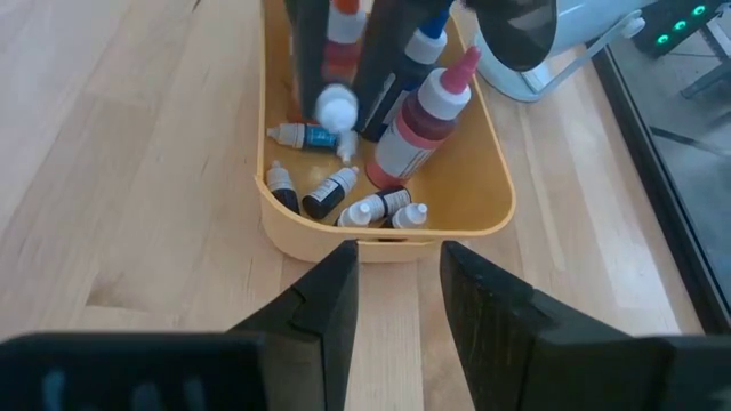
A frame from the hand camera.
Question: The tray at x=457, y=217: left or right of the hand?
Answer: right

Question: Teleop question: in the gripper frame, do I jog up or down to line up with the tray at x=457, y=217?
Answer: down

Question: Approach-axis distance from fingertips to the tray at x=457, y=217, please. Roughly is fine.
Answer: approx. 14cm

